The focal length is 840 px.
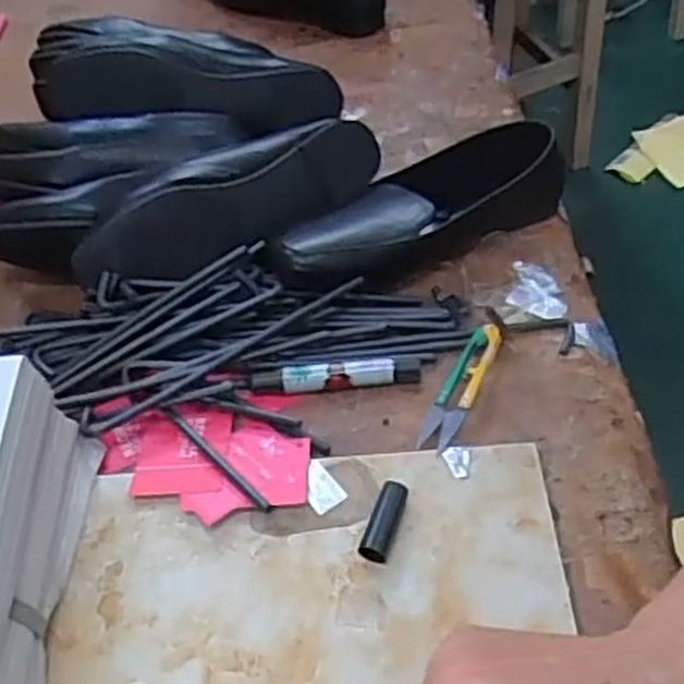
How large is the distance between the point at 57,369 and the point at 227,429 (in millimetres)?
128

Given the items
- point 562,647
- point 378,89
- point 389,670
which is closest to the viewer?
point 562,647

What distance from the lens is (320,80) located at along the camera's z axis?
69.8cm

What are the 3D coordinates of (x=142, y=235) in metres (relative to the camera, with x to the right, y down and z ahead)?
(-0.139, -0.074, 0.584)

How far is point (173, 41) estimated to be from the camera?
0.688 meters

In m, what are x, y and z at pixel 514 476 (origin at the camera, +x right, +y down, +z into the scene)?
(0.100, 0.078, 0.489)

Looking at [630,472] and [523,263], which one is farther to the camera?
[523,263]

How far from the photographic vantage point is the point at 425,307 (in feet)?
1.950

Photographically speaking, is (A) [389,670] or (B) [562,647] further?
(A) [389,670]

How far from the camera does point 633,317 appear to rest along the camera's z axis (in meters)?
1.986

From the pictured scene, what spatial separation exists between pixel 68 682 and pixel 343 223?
1.133ft

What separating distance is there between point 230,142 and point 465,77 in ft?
0.927

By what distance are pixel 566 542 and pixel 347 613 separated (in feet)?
0.421

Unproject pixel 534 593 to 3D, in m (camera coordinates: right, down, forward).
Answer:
(0.101, 0.132, 0.442)

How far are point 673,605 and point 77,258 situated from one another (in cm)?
44.3

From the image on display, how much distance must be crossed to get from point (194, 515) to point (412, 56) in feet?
1.801

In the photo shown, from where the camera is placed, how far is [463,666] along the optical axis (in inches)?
9.60

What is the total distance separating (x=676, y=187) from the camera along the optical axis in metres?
1.868

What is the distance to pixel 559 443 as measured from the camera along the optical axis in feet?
1.674

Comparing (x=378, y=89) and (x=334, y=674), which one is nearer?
(x=334, y=674)

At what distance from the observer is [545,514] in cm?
47.3

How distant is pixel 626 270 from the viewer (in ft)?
6.302

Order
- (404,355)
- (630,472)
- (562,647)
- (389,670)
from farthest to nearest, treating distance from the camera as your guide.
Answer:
(404,355)
(630,472)
(389,670)
(562,647)
